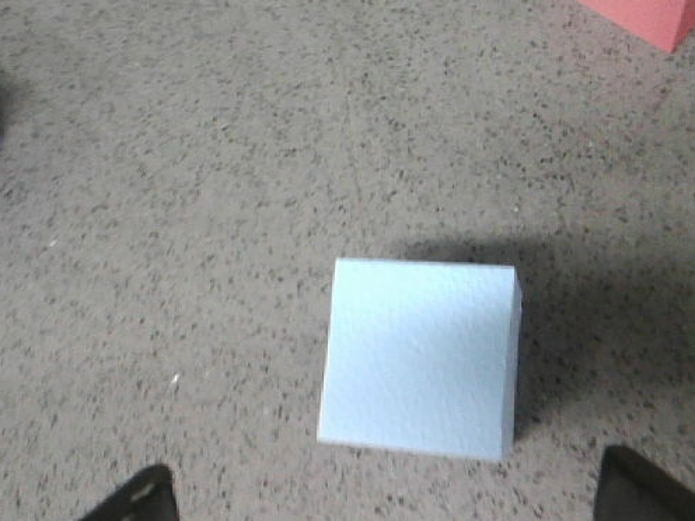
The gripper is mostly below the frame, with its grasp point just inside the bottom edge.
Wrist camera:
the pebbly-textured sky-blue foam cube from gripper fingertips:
110 mm
